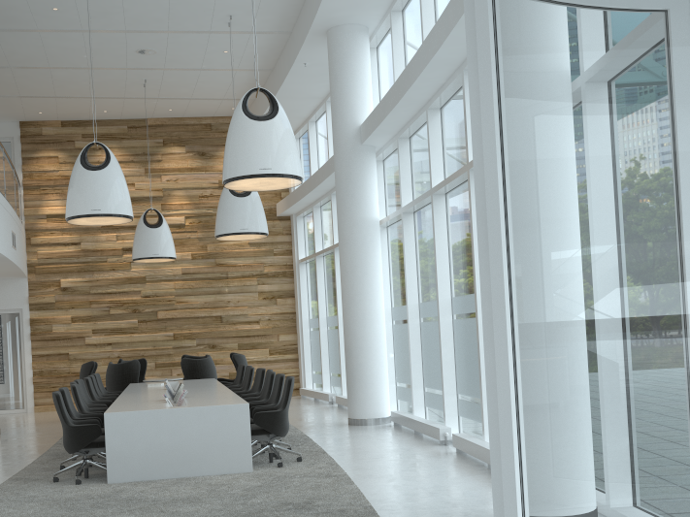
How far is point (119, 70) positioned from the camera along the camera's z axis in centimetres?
1665

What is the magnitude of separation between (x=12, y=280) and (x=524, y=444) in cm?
1768

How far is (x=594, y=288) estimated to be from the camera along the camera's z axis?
3675mm

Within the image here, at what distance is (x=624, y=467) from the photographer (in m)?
3.55

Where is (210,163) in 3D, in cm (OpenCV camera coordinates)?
(-319, -223, 2040)

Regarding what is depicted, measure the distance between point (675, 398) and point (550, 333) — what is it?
598 mm

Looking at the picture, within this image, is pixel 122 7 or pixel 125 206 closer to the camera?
pixel 125 206

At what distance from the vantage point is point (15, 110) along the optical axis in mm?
18824

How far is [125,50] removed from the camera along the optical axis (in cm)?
1560

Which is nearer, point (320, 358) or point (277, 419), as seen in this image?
point (277, 419)

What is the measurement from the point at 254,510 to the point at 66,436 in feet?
9.43

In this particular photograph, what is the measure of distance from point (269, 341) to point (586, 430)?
16860 mm

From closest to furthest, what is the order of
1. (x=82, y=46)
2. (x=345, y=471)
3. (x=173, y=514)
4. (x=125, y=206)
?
(x=173, y=514) < (x=345, y=471) < (x=125, y=206) < (x=82, y=46)

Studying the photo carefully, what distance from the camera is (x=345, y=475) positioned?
8377mm

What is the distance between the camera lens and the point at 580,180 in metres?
3.74

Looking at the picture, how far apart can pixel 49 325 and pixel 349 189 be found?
955cm

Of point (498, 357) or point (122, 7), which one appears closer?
point (498, 357)

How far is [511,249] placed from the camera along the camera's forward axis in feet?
13.0

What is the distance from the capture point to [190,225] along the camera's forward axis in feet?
66.3

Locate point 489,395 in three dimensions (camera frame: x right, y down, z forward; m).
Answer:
(0.67, 0.64, 4.02)

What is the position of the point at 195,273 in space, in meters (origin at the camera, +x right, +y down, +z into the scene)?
(-3.50, 0.34, 20.07)

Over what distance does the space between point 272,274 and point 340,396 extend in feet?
15.7

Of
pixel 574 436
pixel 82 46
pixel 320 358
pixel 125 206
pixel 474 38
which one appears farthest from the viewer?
pixel 320 358
